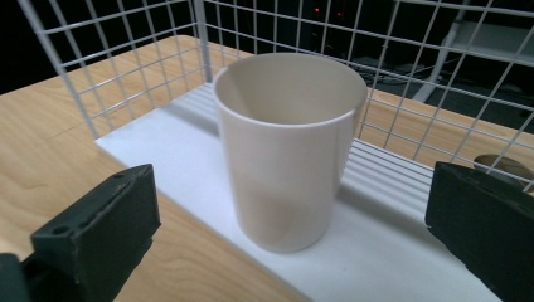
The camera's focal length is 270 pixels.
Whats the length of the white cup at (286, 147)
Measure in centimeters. around 11.8 centimeters
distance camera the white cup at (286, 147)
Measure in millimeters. around 110 millimeters
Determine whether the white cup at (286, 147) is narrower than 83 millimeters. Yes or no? yes
